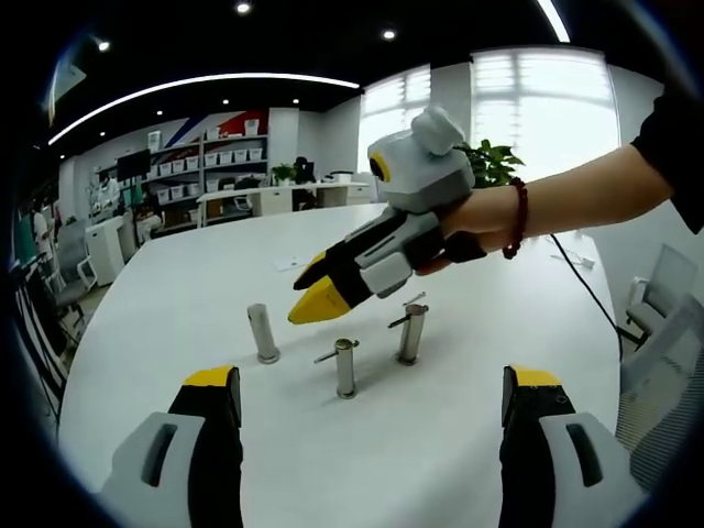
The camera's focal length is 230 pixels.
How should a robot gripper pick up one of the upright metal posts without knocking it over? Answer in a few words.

Grip its sides gently, lift straight up.

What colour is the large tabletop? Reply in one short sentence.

The tabletop is white.

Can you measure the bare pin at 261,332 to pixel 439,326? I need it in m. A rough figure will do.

around 0.22 m

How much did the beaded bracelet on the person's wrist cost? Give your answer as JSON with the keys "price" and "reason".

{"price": null, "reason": "The photo can't show what the bracelet cost."}

